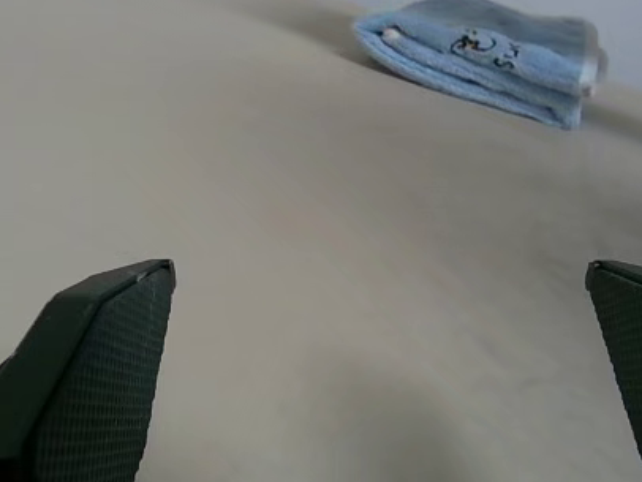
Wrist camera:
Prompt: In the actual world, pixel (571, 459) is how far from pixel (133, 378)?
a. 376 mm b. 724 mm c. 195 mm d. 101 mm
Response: d

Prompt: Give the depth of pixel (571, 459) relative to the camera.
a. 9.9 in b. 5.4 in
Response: b

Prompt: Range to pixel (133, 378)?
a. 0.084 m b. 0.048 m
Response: a

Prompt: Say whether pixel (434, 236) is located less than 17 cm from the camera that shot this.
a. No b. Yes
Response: a

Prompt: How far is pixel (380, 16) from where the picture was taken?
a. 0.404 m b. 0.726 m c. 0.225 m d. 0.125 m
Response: a

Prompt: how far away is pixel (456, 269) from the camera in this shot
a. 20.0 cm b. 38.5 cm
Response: a

